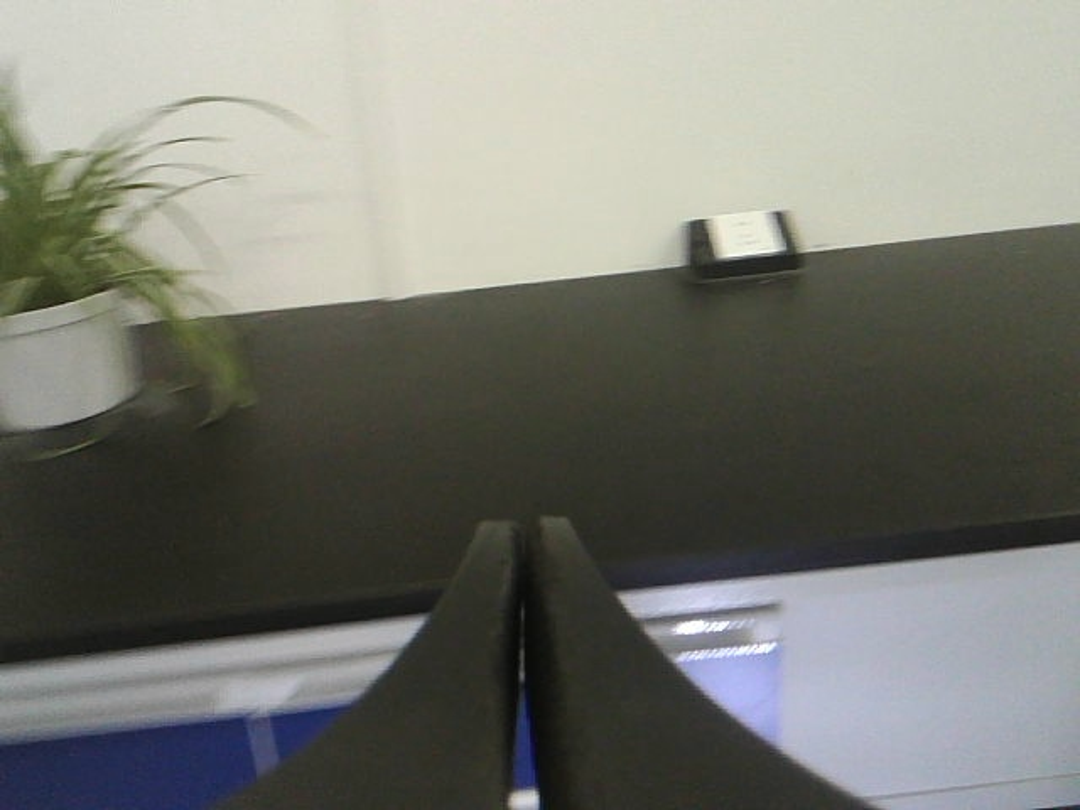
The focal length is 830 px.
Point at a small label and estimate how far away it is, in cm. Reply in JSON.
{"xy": [745, 235], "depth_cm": 116.2}
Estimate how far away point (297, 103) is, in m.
1.131
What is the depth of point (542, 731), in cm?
9.0
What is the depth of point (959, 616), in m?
0.639
